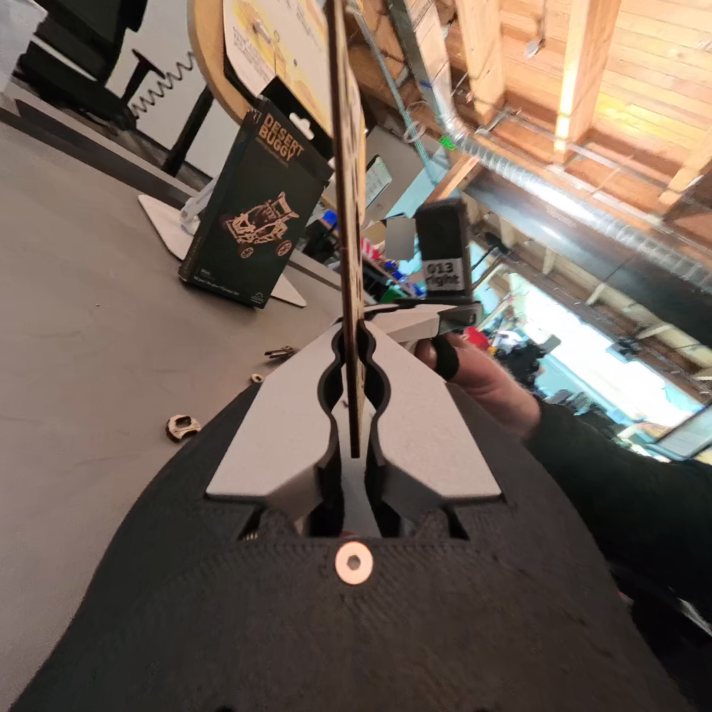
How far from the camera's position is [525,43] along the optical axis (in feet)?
10.631

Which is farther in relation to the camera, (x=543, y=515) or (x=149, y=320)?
(x=149, y=320)

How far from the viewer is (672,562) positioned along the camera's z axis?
28.1cm

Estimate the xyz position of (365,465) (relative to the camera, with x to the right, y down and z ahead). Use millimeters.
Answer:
(9, 99, 269)

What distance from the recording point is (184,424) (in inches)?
6.99

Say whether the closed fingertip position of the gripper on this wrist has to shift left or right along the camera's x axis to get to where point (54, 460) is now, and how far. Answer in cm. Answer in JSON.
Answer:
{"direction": "left", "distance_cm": 12.5}

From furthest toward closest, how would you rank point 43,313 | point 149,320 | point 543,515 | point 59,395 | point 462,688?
point 149,320 → point 43,313 → point 59,395 → point 543,515 → point 462,688

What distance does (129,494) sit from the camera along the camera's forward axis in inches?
5.19

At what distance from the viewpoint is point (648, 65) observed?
8.447 feet

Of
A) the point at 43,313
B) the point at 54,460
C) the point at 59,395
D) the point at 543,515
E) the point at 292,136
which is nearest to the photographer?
the point at 543,515

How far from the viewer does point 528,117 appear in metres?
4.034

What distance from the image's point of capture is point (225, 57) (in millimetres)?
261

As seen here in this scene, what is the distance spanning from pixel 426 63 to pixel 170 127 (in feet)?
10.051

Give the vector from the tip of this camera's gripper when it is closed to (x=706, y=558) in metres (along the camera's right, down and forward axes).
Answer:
(0.317, 0.199, 0.119)

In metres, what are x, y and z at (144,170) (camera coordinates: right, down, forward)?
(-0.348, -0.305, 0.491)

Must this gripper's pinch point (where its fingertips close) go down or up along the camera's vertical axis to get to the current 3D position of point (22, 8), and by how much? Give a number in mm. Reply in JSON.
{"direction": "up", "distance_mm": 341}

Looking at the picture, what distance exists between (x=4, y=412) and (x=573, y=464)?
41.0 centimetres

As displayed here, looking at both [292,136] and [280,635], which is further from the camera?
[292,136]

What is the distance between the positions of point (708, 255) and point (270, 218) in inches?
179.49

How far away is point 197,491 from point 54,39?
2.382 metres

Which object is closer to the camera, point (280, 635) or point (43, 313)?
point (280, 635)

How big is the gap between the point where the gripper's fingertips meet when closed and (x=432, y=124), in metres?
6.209

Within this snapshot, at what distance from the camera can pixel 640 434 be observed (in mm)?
4961

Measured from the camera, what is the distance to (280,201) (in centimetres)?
31.2

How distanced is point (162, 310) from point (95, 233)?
4.04 inches

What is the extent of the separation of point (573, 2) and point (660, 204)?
2112 millimetres

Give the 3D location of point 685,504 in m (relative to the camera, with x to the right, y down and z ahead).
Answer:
(0.318, 0.143, 0.288)
